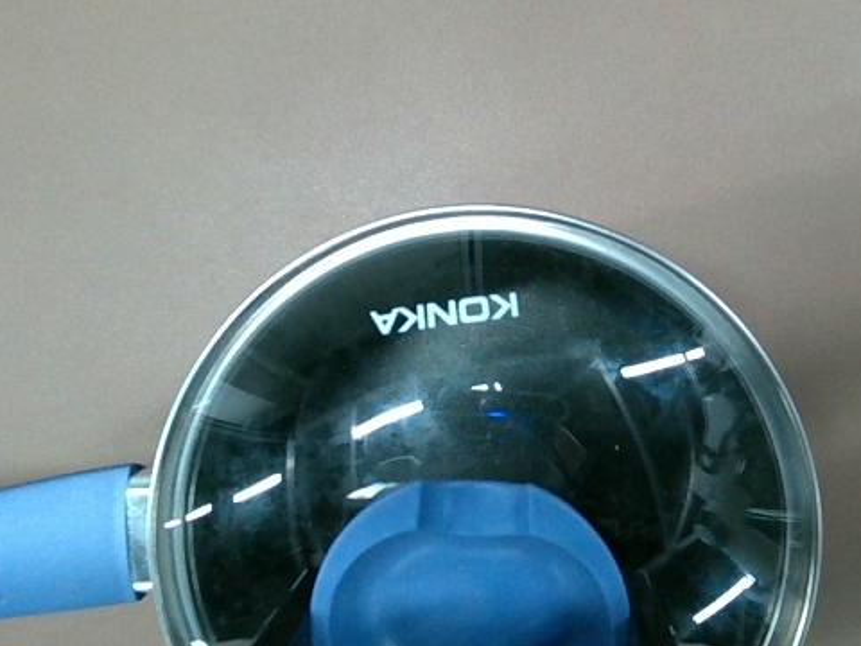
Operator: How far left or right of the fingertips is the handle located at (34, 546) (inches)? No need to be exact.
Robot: left: 5 inches
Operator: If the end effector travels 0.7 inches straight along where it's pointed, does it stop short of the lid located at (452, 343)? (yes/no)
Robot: no
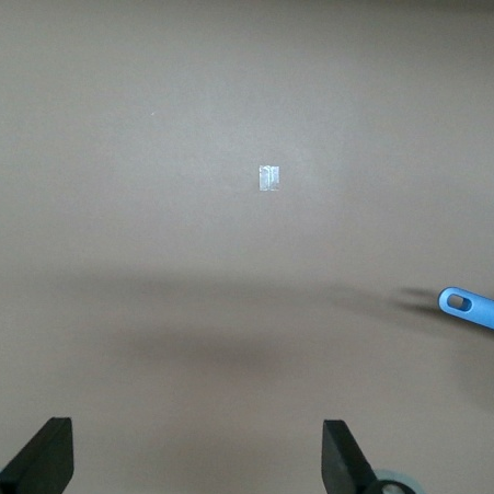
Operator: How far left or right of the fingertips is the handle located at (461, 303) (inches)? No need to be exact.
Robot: right: 11 inches
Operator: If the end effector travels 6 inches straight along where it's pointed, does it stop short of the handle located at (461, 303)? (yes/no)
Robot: yes
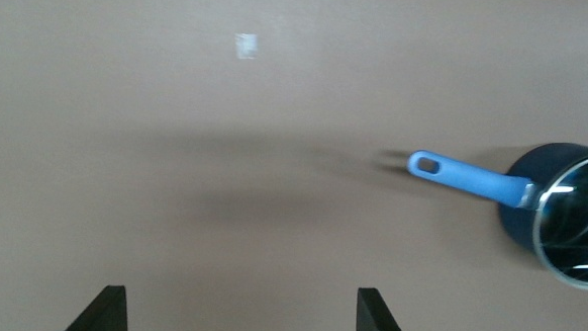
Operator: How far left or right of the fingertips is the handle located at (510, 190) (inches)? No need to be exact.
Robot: right: 12 inches
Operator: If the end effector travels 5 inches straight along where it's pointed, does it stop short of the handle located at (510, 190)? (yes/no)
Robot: yes
